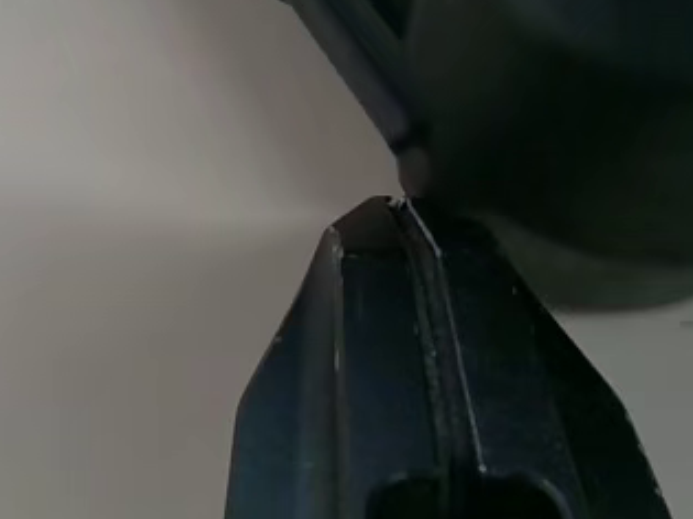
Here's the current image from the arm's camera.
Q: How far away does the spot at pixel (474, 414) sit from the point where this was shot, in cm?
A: That's 6.4 centimetres.
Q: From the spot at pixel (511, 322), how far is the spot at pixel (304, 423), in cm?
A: Close to 1.9 centimetres.
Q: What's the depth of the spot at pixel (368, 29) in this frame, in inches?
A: The spot at pixel (368, 29) sits about 3.5 inches away.
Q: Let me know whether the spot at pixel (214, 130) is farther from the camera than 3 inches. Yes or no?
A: yes
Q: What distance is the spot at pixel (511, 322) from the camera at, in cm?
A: 7.2 centimetres.
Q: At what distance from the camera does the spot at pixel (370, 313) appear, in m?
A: That's 0.071 metres.
